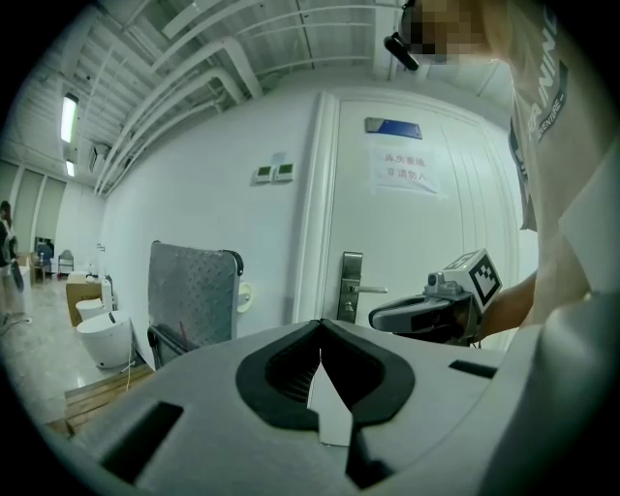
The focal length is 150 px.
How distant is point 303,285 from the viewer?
544 millimetres

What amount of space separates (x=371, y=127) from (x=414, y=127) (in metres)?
0.236

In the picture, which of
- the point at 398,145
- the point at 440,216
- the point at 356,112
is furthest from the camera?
the point at 356,112

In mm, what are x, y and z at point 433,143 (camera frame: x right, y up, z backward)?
(593, 517, -521)

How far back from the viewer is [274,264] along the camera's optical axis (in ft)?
1.946

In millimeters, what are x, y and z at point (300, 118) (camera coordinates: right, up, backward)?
(-78, 717, -662)

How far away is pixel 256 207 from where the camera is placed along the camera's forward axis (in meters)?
0.642

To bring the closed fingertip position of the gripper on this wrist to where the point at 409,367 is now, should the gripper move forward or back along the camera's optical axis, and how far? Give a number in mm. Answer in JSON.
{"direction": "back", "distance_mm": 68}

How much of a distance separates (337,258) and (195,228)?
810 millimetres

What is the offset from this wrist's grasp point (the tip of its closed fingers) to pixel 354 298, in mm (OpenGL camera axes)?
(138, -140, -409)

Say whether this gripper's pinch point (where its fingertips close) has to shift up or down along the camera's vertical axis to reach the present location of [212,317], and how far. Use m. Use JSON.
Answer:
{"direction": "down", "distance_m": 0.186}

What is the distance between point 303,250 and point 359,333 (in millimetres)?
479

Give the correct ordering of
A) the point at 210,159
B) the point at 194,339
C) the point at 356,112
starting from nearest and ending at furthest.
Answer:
the point at 194,339 < the point at 356,112 < the point at 210,159

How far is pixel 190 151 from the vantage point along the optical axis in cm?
83.7

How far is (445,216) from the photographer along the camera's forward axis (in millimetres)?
489

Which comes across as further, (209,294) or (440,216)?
(440,216)

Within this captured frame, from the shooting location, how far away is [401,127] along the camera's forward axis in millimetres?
557

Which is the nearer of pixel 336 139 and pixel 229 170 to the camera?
pixel 336 139

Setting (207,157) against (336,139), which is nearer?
(336,139)

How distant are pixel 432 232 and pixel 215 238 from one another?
3.268 feet

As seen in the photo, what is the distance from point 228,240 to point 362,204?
63.4 cm

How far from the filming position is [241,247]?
63.3 cm

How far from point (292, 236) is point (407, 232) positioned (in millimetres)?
459

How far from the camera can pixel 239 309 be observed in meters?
0.504

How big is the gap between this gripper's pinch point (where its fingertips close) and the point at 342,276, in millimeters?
441

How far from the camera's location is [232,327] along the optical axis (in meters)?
0.401

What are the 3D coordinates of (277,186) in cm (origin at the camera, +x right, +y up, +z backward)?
(-17.1, 27.8, -63.4)
